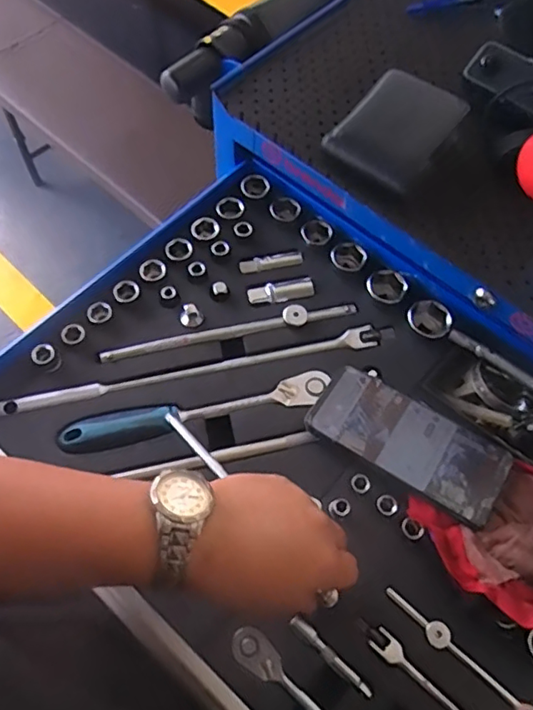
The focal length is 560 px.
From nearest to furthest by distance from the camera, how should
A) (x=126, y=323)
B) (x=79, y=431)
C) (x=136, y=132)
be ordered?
(x=79, y=431) → (x=126, y=323) → (x=136, y=132)

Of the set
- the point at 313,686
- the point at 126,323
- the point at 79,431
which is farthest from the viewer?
the point at 126,323

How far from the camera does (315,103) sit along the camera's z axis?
0.550 metres

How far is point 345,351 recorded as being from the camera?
1.722 feet

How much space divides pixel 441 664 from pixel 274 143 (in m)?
0.464

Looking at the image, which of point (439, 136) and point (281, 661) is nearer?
point (281, 661)

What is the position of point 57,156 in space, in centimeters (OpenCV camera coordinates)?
(-61.9, -58.9, 165.2)

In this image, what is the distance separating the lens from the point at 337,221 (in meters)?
0.572

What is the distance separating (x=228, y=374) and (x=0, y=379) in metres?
0.201

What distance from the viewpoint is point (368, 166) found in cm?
49.1

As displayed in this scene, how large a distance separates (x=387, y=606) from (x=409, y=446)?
127 millimetres

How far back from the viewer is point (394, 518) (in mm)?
448

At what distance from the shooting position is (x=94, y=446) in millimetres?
473

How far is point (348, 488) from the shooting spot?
46.2 cm

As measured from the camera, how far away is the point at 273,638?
0.416 m

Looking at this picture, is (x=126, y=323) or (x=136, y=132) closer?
(x=126, y=323)

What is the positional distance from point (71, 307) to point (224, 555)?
29.5 centimetres

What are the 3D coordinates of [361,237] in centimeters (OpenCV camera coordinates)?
(9.7, -11.9, 56.5)

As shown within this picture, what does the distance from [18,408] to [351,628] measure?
13.05 inches

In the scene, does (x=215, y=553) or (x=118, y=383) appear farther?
(x=118, y=383)

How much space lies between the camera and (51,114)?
1475 millimetres

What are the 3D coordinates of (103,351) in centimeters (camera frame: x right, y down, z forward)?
(-15.0, -0.3, 51.4)

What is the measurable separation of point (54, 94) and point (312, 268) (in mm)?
1198
